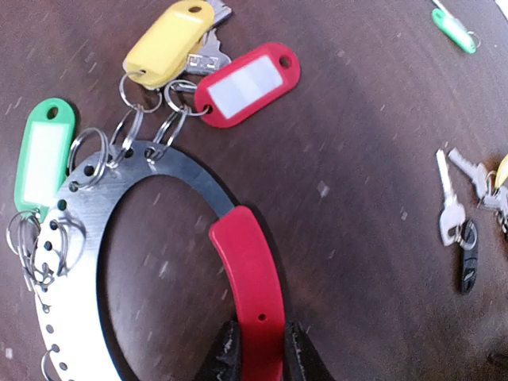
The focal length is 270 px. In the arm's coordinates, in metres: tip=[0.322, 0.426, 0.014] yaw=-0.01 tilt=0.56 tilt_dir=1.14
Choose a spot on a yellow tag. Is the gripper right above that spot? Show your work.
Yellow tag: at (159, 53)
Where the gripper would land: (261, 333)
Error right in the picture ≈ -0.039 m
Error up in the picture ≈ 0.106 m
Picture right, in the arm's axes = (cos(yaw), sin(yaw)) = (cos(-0.01), sin(-0.01)) = (1.000, -0.010)
Picture up, in the arm's axes = (-sin(yaw), cos(yaw)) = (0.010, 1.000)
Move = error right × picture right + error up × picture up = -0.039 × (1.000, -0.010) + 0.106 × (0.010, 1.000) = (-0.038, 0.106) m
Target = tip + move = (0.322, 0.426) + (-0.038, 0.106) = (0.284, 0.532) m
Length of the move = √((-0.038)² + 0.106²) = 0.113 m
Lined up (within 0.02 m)? 0.113 ≥ 0.02, so no
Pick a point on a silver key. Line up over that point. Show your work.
Silver key: at (452, 218)
Where the gripper would land: (261, 333)
Error right in the picture ≈ 0.113 m
Error up in the picture ≈ 0.039 m
Picture right, in the arm's axes = (cos(yaw), sin(yaw)) = (cos(-0.01), sin(-0.01)) = (1.000, -0.010)
Picture up, in the arm's axes = (-sin(yaw), cos(yaw)) = (0.010, 1.000)
Move = error right × picture right + error up × picture up = 0.113 × (1.000, -0.010) + 0.039 × (0.010, 1.000) = (0.113, 0.038) m
Target = tip + move = (0.322, 0.426) + (0.113, 0.038) = (0.435, 0.464) m
Length of the move = √(0.113² + 0.038²) = 0.119 m
Already lined up (within 0.02 m)? 0.119 ≥ 0.02, so no
